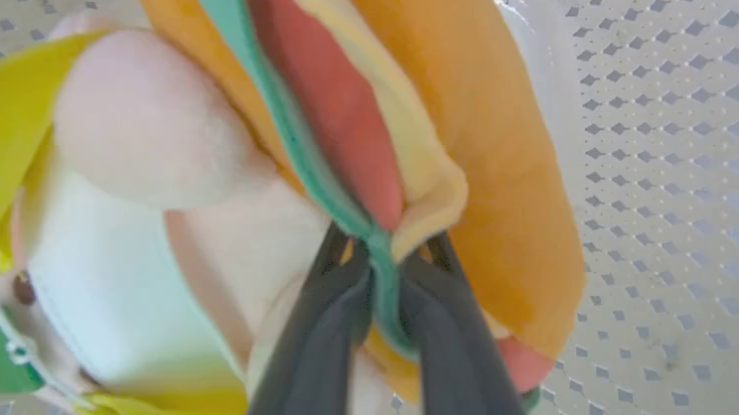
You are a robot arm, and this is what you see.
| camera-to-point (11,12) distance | 18.6cm |
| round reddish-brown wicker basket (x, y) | No round reddish-brown wicker basket visible |
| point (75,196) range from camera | 11.1cm |
